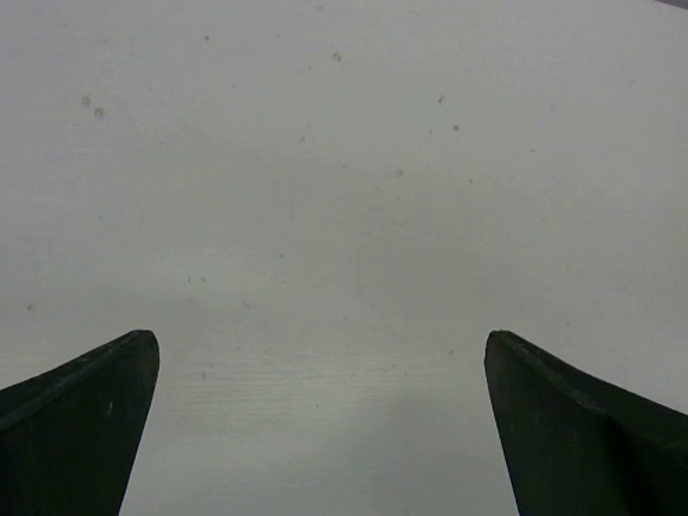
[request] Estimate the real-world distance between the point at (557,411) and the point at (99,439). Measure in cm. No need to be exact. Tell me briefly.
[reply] Roughly 9 centimetres.
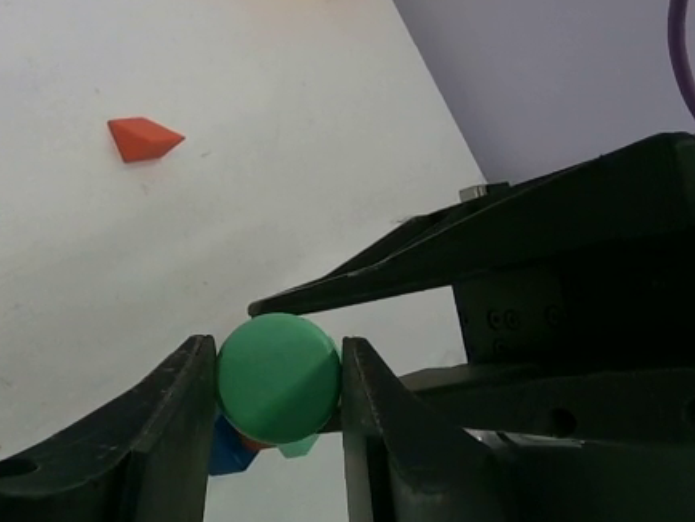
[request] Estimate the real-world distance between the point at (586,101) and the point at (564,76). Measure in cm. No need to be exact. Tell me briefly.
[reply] Roughly 4 centimetres.
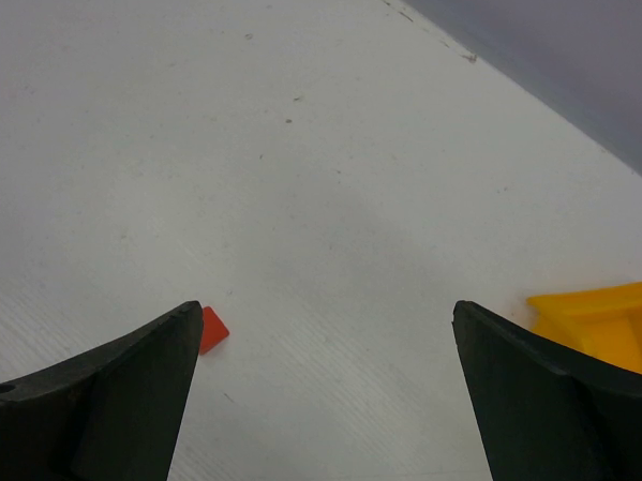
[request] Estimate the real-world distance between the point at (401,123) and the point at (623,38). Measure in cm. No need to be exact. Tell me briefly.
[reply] Roughly 23 centimetres.
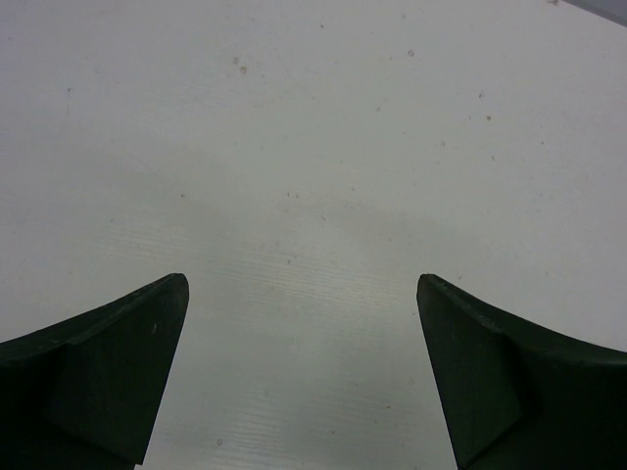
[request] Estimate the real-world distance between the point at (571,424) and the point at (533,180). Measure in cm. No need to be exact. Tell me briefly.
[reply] Roughly 41 centimetres.
